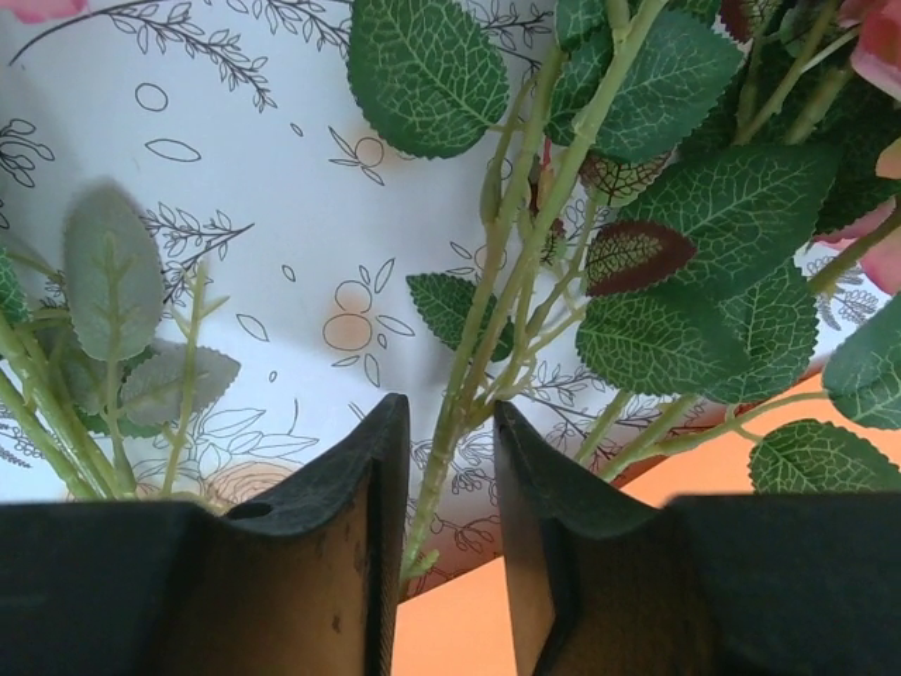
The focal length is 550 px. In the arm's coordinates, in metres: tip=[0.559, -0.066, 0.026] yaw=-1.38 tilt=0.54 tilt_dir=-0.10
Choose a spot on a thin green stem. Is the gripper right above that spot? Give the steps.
Thin green stem: pixel (614, 409)
Going straight down, the gripper lands at: (449, 408)
Gap right in the image ≈ 0.047 m
Gap up in the image ≈ -0.003 m
Image right, in the arm's axes = (cos(yaw), sin(yaw)) = (cos(-1.38), sin(-1.38)) = (0.190, -0.982)
Image up, in the arm's axes = (-sin(yaw), cos(yaw)) = (0.982, 0.190)
Move = gap right × image right + gap up × image up = 0.047 × (0.190, -0.982) + (-0.003) × (0.982, 0.190) = (0.006, -0.047) m
Target = tip + move = (0.559, -0.066) + (0.006, -0.047) = (0.565, -0.113) m
Distance to move = √(0.006² + (-0.047)²) = 0.047 m
Lined up (within 0.02 m)? 0.047 ≥ 0.02, so no
